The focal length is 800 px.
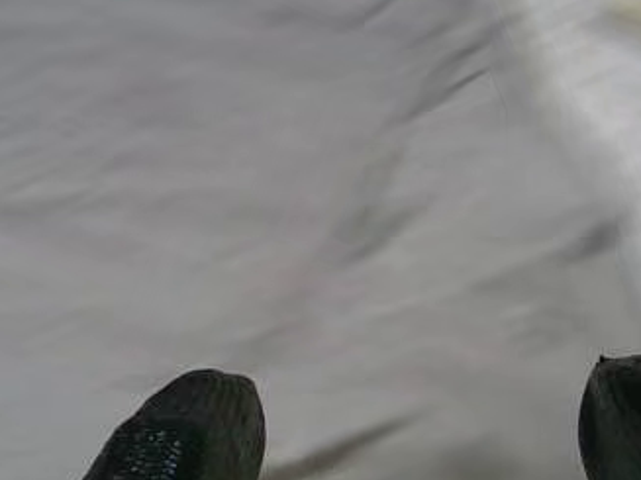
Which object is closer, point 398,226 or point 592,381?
point 592,381

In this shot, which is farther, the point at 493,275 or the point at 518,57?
the point at 518,57

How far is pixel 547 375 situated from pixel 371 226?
14.0 cm

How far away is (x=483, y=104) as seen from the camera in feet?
1.801

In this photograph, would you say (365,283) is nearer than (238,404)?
No

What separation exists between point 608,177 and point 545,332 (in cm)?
22.1

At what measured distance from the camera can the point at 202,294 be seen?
477mm

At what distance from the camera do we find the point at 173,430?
7.5 cm

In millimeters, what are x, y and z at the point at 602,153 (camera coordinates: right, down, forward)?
(210, -64, 590)

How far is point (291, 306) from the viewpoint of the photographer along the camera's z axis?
44.6cm

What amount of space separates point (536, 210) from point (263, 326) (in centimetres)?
16.7

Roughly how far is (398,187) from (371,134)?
0.103 metres

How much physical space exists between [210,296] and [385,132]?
0.567 ft

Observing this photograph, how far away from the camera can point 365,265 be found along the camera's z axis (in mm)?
429

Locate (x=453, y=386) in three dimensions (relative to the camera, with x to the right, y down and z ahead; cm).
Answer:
(5.9, 6.6, 34.9)

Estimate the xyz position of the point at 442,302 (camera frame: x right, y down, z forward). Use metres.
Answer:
(0.061, 0.032, 0.396)

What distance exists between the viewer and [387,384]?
34.4 centimetres

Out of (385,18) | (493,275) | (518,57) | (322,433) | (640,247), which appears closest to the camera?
(322,433)

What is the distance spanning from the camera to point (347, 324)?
1.244 feet

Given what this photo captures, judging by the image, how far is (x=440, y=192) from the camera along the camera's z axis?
472 mm

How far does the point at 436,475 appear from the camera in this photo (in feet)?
1.045

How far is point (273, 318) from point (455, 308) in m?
0.114

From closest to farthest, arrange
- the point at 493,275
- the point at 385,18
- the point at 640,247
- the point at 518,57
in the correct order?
the point at 493,275 → the point at 640,247 → the point at 518,57 → the point at 385,18
